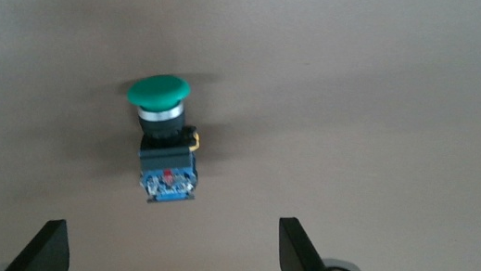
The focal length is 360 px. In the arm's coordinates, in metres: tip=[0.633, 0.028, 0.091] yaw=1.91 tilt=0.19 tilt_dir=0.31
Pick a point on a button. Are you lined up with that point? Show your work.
Button: pixel (163, 139)
Going straight down, the gripper lands at: (179, 160)
Offset right in the image ≈ -0.011 m
Offset up in the image ≈ 0.012 m
Image right, in the arm's axes = (cos(yaw), sin(yaw)) = (cos(1.91), sin(1.91)) = (-0.333, 0.943)
Image up, in the arm's axes = (-sin(yaw), cos(yaw)) = (-0.943, -0.333)
Move = offset right · image right + offset up · image up = -0.011 · (-0.333, 0.943) + 0.012 · (-0.943, -0.333) = (-0.008, -0.014) m
Target = tip + move = (0.633, 0.028) + (-0.008, -0.014) = (0.625, 0.014) m
Distance to move = √((-0.008)² + (-0.014)²) = 0.016 m
Lined up (within 0.02 m)? 0.016 < 0.02, so yes
